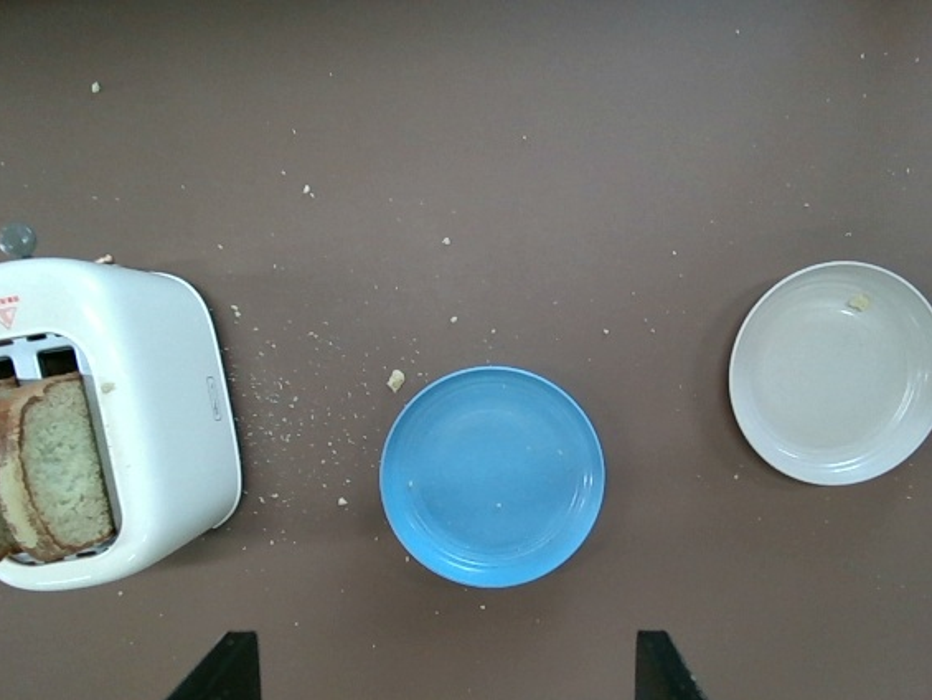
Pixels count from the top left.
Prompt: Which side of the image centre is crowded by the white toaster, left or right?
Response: Left

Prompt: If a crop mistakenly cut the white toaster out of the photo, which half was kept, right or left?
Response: Right

